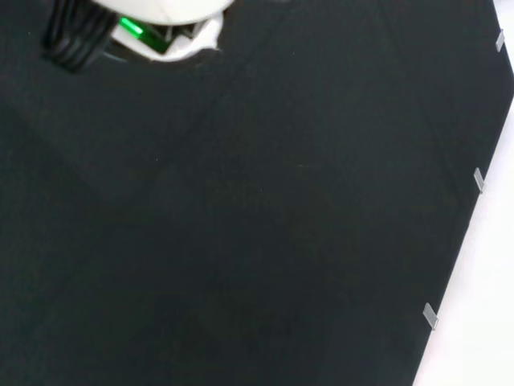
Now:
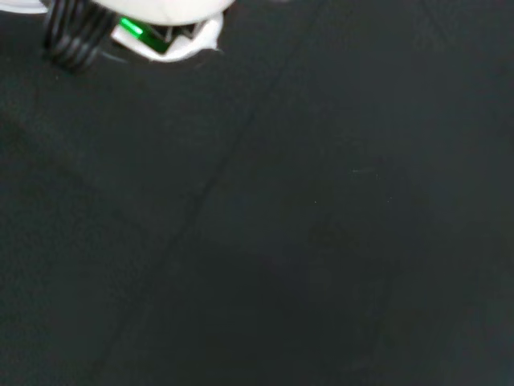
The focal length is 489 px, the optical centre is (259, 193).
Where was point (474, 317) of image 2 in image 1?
[384, 311]
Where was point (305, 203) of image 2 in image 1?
[252, 190]
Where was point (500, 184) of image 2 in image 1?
[425, 194]
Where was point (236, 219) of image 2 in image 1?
[186, 197]
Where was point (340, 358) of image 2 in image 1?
[263, 335]
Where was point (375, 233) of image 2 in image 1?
[311, 225]
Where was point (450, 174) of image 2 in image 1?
[384, 180]
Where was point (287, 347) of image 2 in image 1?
[217, 321]
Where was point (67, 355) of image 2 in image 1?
[8, 306]
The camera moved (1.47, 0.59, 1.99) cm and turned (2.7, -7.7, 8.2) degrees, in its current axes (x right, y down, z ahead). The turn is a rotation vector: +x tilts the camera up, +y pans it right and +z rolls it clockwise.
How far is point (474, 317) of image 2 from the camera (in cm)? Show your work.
Same point in image 1: (384, 311)
Lens distortion: small
With the camera's turn undone = (384, 311) rotated by (-2.7, 7.7, -8.2) degrees = (477, 317)
Parallax in x = 477 - 474 = 3 px, too small to triangulate
Depth by eye: about 56.8 cm
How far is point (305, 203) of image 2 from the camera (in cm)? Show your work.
Same point in image 1: (252, 190)
Lens distortion: small
With the camera's turn undone = (252, 190) rotated by (-2.7, 7.7, -8.2) degrees = (319, 209)
Parallax in x = 319 - 305 = 14 px
Pixels from centre = 319 - 259 = 60 px
Depth = (focal length * move right - pixels from centre * move ahead) / parallax = (489 * 1.47 - 60 * 1.99) / 14 = (718.83 - 119.4) / 14 = 599.43 / 14 = 42.8 cm
